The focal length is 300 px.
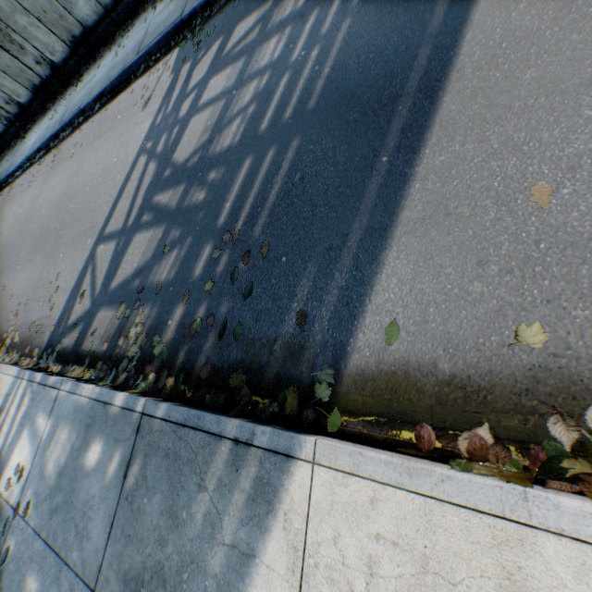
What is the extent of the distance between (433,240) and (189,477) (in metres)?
2.49

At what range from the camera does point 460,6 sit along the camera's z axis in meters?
2.60

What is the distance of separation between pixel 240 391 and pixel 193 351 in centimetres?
78

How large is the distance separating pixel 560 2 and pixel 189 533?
4601mm

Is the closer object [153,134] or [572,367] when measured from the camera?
[572,367]

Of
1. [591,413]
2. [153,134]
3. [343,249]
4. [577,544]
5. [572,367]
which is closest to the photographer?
[577,544]

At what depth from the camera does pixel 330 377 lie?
2.11 metres

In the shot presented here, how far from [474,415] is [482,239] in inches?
42.0

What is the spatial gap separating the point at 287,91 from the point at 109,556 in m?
5.00

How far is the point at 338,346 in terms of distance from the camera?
2.16 meters

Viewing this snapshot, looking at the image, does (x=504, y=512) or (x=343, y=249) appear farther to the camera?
(x=343, y=249)

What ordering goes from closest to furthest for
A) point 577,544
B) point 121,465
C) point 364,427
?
point 577,544
point 364,427
point 121,465

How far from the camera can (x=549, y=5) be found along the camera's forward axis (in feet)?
7.06

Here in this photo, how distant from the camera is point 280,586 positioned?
165 centimetres

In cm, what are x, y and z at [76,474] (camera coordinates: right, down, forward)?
(-225, 182, 303)

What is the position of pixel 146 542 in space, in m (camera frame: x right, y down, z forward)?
(-1.14, 1.88, 2.26)

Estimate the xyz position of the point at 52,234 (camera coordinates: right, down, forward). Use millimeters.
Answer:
(-5803, -1464, 7047)

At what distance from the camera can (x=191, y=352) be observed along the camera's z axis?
9.83 feet

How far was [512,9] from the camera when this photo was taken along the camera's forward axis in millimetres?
2303

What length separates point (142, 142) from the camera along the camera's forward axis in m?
5.77

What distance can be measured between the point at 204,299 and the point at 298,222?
129cm

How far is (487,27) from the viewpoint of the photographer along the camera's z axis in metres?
2.37
